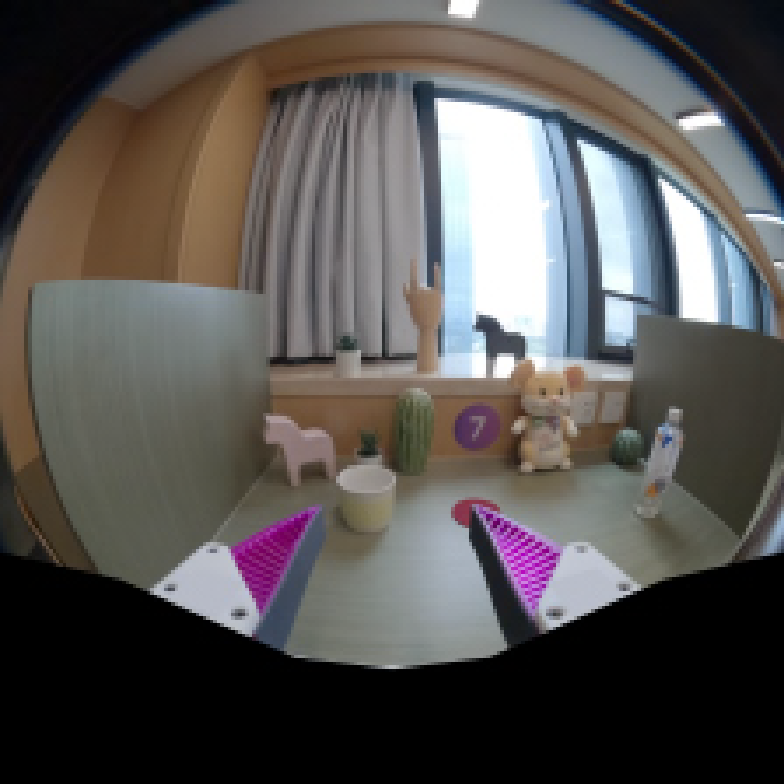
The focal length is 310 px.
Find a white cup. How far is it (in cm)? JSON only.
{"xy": [369, 498], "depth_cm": 43.8}
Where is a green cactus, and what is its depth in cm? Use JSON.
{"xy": [411, 428], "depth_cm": 62.6}
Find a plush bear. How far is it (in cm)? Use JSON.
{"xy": [551, 421], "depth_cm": 62.2}
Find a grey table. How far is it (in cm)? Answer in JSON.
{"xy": [404, 596], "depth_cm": 33.0}
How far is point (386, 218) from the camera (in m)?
0.905
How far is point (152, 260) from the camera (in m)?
0.619
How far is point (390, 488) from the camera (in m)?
0.452
